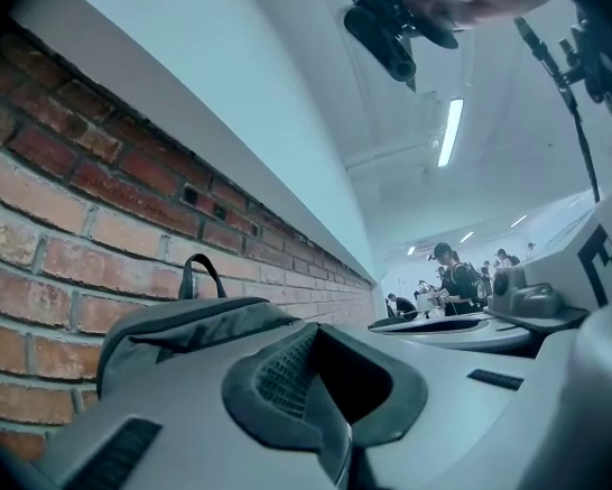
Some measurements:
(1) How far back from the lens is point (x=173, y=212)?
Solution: 0.26 meters
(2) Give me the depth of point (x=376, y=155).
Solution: 1.83 meters
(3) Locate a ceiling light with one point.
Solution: (x=448, y=130)
